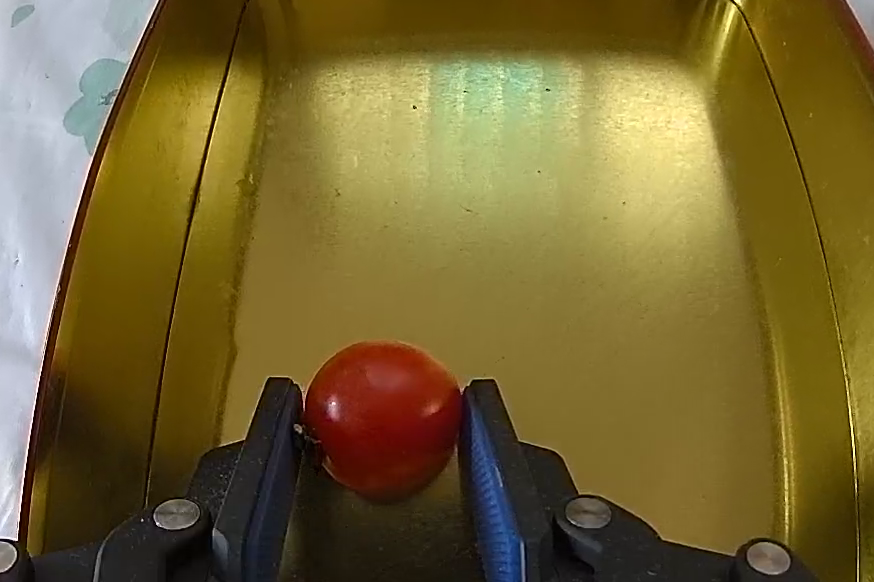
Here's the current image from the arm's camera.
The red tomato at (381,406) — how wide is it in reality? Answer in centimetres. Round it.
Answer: roughly 3 cm
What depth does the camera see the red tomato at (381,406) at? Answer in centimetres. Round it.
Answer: roughly 11 cm
